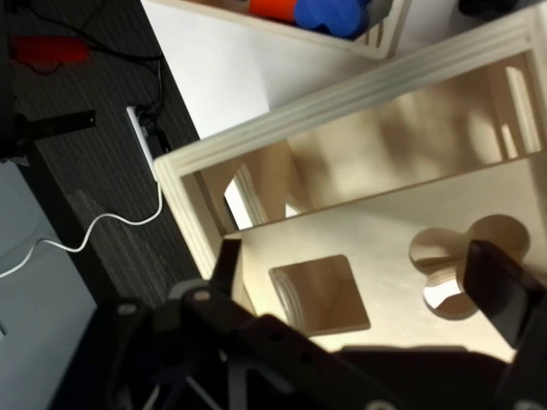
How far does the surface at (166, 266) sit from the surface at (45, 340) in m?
That's roughly 0.39 m.
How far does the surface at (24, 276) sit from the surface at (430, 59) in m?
That's roughly 1.33 m.
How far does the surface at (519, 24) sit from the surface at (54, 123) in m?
That's roughly 0.39 m.
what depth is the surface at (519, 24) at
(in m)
Approximately 0.11 m.
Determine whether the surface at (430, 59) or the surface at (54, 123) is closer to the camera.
It's the surface at (430, 59).
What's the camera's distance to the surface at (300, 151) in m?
Somewhere near 0.28 m.
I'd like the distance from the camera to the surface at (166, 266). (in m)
It's roughly 1.35 m from the lens.
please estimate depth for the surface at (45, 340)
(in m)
Roughly 1.20 m from the viewpoint.
